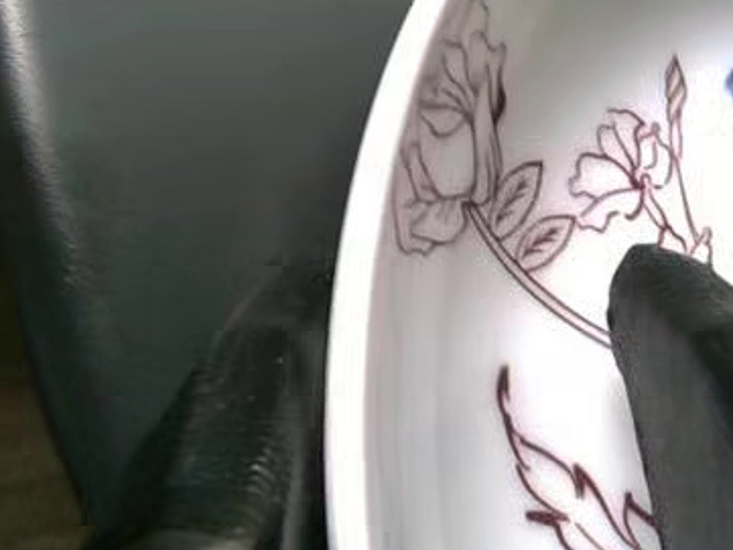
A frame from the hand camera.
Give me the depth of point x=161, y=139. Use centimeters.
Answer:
10.7
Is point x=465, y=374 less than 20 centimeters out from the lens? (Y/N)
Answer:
Y.
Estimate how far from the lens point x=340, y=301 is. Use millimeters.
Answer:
71
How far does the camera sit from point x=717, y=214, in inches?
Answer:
5.0
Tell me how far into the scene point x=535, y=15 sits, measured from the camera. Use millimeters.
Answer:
107
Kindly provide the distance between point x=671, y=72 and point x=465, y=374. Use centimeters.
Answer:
6.1
